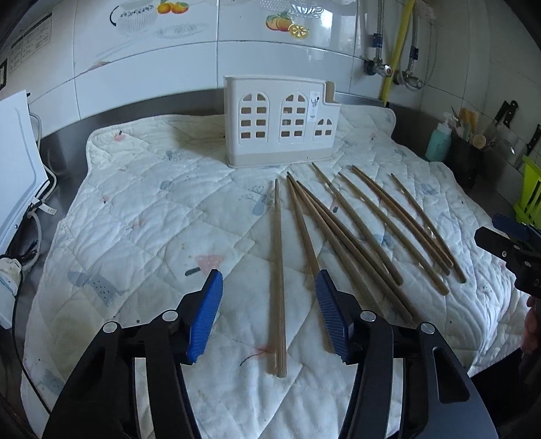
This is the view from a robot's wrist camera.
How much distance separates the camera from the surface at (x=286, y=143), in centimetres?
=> About 32.5cm from the camera.
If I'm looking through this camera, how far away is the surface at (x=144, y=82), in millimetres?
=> About 316mm.
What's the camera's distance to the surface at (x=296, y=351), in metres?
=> 0.131m or so.
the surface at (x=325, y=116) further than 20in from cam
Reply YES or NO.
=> NO
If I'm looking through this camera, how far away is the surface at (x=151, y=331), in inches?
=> Depth: 2.4in.
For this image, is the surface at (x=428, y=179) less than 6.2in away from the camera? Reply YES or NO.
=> NO
